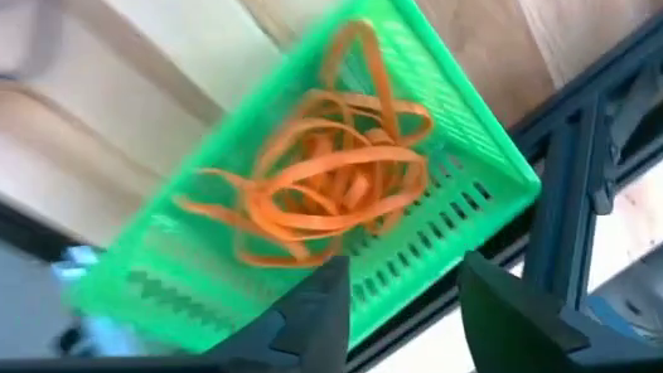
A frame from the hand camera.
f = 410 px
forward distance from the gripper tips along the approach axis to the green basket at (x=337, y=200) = 82 mm
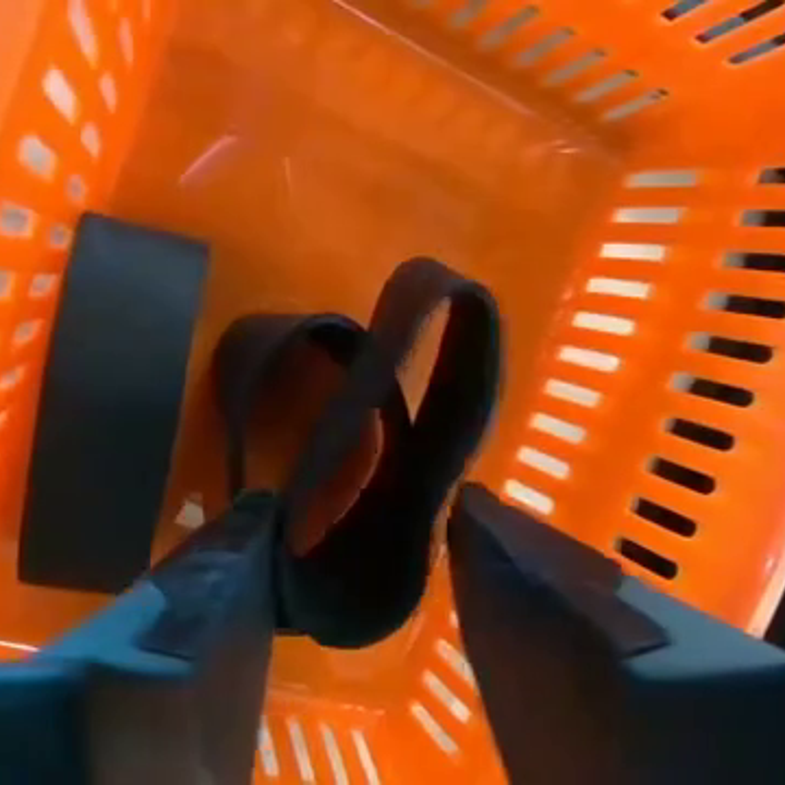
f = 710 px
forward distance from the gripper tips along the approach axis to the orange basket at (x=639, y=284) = 30 mm
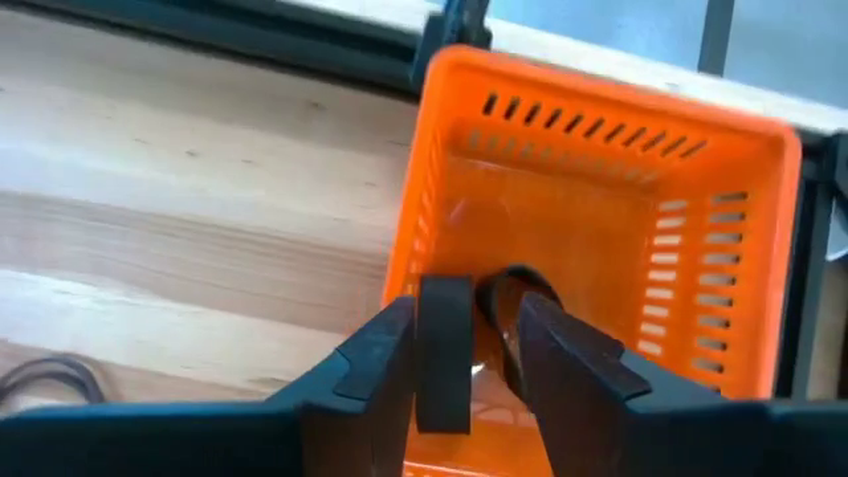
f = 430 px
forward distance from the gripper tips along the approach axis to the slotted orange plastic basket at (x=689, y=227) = 55 mm
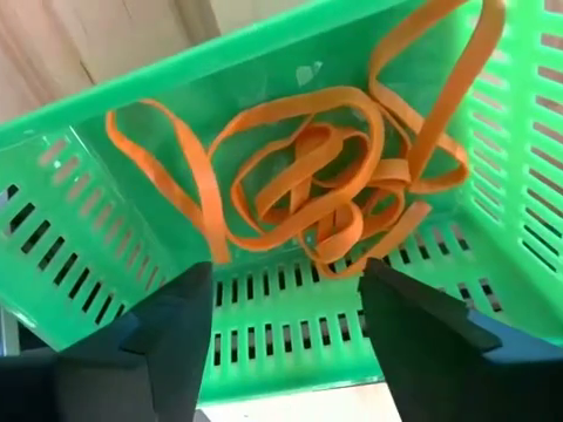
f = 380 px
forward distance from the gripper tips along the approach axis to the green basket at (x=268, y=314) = 30 mm
